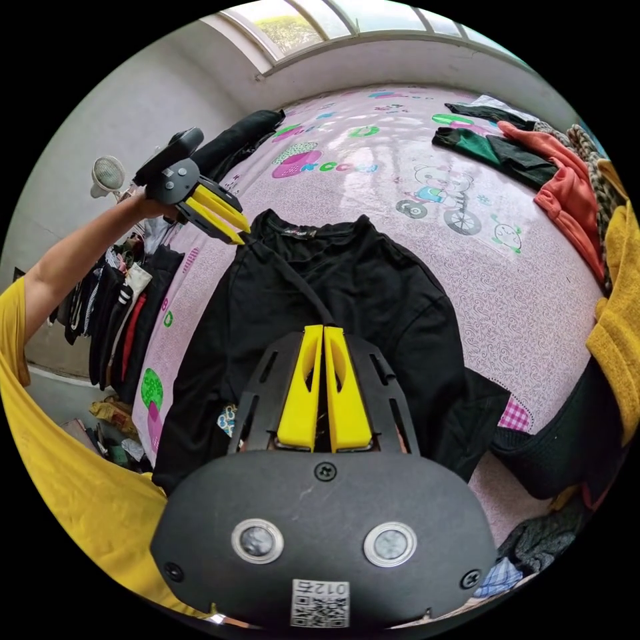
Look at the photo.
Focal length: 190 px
Estimate the distance from the camera to pixel (377, 413). Give it in cm. Answer: ~6.5 cm
Is it pixel (308, 255) or pixel (454, 463) that's closer to the camera? Answer: Pixel (454, 463)
Could you tell me how far apart pixel (395, 449) and pixel (179, 355) really are? Give it in cm. Answer: ~44.3 cm
Along the camera's viewing axis, how much farther is pixel (173, 351) than pixel (395, 449)? Give it in cm. Answer: ~30.3 cm
How far is pixel (179, 355) from where the picture was taken? Give it in cm. Answer: ~33.9 cm
Please report the distance between the lens and pixel (481, 358). Give it in cm. Answer: ~15.2 cm
